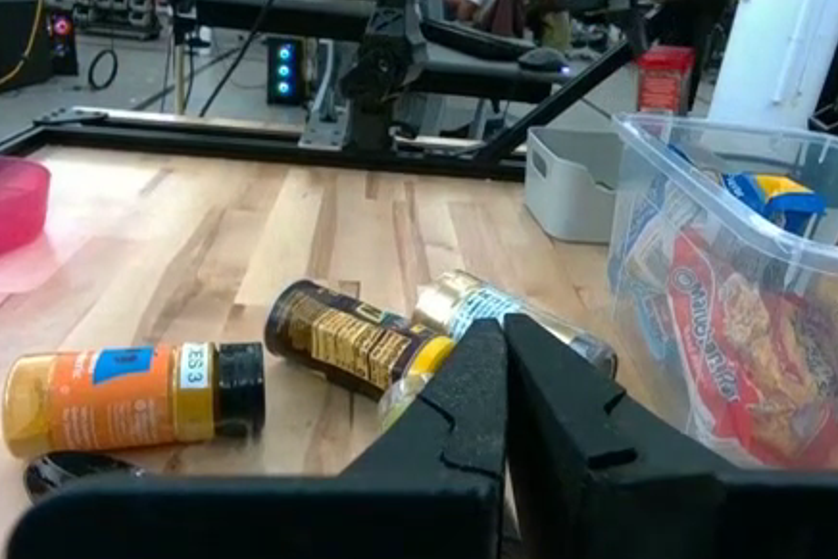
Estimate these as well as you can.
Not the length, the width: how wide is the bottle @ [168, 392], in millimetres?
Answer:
about 46 mm
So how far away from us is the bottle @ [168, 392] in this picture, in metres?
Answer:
about 0.28 m
